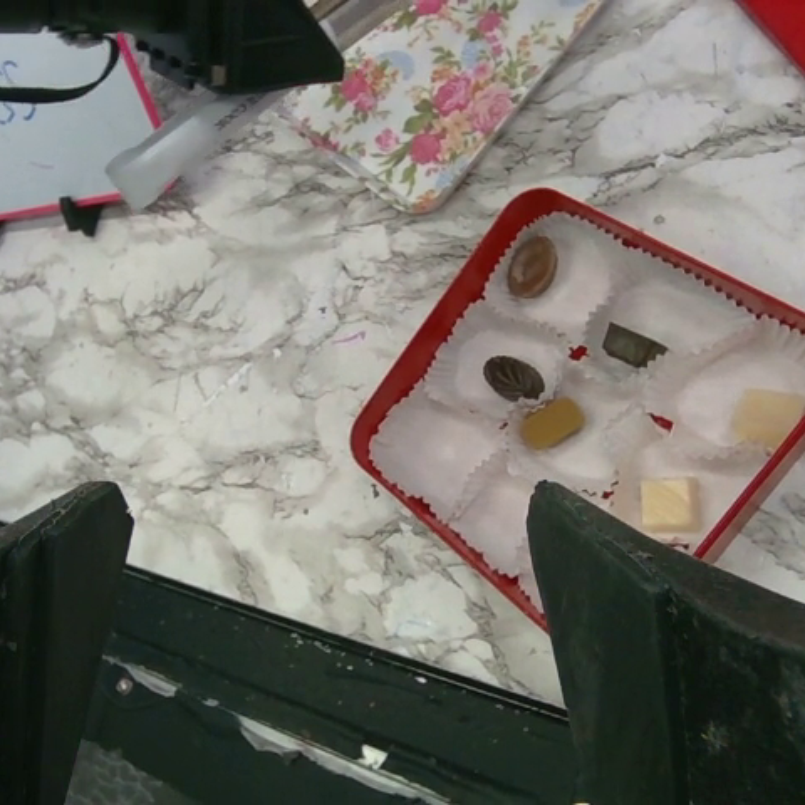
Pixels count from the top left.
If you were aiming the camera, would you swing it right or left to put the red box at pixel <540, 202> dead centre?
Right.
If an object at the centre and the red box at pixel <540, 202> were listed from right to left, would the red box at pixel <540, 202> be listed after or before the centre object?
Before.
